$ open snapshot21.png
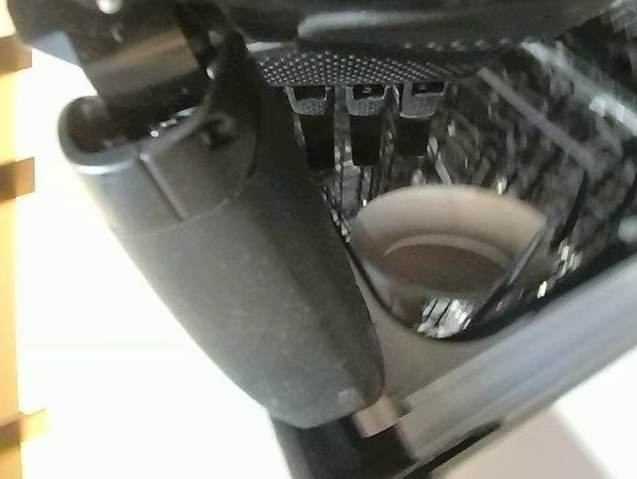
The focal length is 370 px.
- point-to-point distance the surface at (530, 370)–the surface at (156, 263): 3.5 inches
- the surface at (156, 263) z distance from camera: 2.6 inches
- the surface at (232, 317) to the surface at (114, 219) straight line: 1.0 inches
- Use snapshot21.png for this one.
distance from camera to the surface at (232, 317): 2.7 inches
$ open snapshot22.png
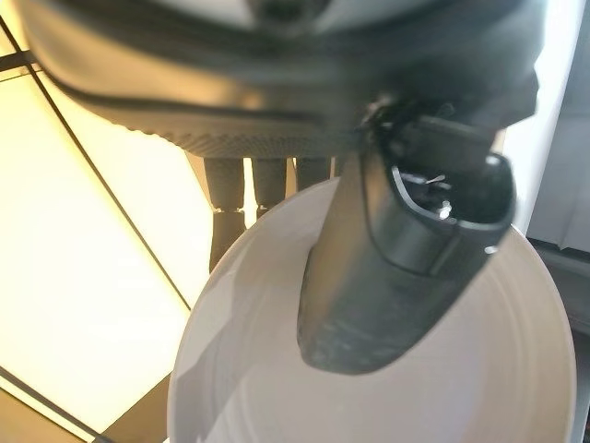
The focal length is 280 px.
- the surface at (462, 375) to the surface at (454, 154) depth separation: 3.4 inches
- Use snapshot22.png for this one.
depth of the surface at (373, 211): 2.1 inches
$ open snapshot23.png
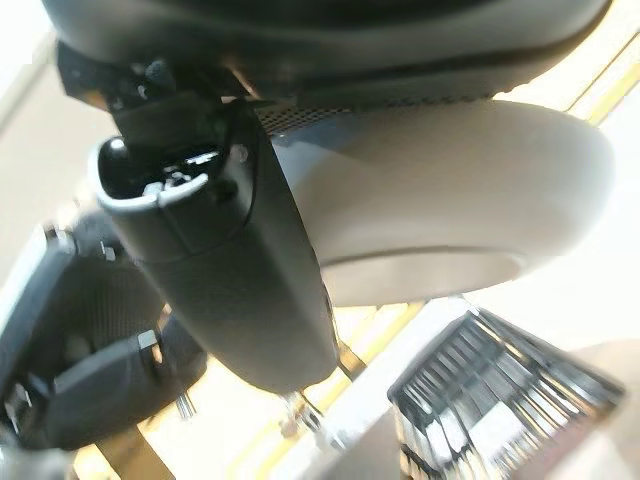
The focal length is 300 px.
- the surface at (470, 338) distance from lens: 21.6 inches
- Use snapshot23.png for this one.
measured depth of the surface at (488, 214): 4.4 inches
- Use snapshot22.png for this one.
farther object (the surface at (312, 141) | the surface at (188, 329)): The surface at (188, 329)
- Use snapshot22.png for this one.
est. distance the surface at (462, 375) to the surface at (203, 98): 6.2 inches
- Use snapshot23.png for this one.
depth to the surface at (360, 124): 3.3 inches
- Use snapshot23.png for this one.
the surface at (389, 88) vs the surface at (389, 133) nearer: The surface at (389, 88)
